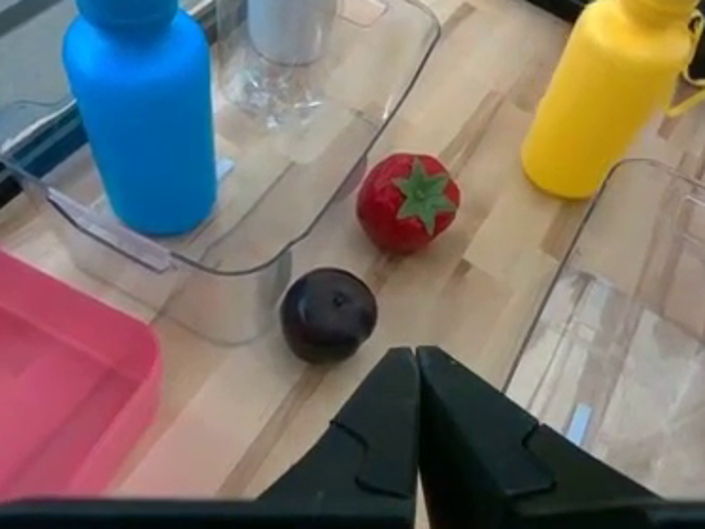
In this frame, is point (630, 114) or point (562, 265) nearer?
point (630, 114)

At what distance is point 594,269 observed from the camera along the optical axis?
1.487 feet

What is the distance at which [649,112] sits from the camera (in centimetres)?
41.1

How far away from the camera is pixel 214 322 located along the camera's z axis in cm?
36.1

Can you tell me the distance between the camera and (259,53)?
1.692 ft

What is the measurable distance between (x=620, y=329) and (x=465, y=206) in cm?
14.2

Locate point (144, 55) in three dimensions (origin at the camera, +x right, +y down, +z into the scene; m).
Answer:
(-0.101, -0.101, 0.297)

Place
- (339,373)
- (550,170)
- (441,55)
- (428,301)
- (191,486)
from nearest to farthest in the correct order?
1. (191,486)
2. (339,373)
3. (428,301)
4. (550,170)
5. (441,55)

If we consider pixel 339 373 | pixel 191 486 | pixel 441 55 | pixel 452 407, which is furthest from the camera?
pixel 441 55

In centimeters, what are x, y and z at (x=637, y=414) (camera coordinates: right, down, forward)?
(18.6, 9.8, 39.5)

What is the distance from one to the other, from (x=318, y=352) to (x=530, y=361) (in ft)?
0.487

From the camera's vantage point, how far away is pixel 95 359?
1.188 ft

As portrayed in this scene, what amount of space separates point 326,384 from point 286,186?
0.505 ft

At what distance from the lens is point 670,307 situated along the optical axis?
44.4cm

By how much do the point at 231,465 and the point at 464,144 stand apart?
0.307m

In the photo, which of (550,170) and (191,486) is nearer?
(191,486)

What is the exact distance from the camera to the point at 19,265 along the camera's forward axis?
32.0cm

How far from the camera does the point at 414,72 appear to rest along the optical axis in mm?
429

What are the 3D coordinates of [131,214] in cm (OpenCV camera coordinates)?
(-14.0, -3.2, 38.9)

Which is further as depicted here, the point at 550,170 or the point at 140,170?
the point at 550,170

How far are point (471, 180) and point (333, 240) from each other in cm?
12.8

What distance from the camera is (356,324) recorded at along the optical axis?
350mm
